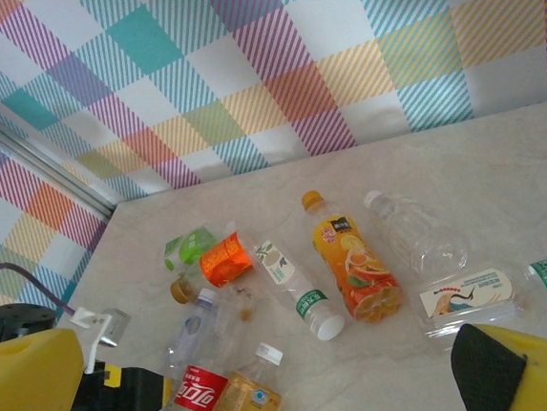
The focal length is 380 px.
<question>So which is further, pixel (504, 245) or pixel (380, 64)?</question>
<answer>pixel (380, 64)</answer>
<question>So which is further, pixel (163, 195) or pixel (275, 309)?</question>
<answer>pixel (163, 195)</answer>
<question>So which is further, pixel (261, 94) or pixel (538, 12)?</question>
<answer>pixel (261, 94)</answer>
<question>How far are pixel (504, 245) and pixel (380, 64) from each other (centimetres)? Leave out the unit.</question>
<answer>27.6</answer>
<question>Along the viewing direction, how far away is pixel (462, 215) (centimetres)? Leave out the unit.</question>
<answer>46.4</answer>
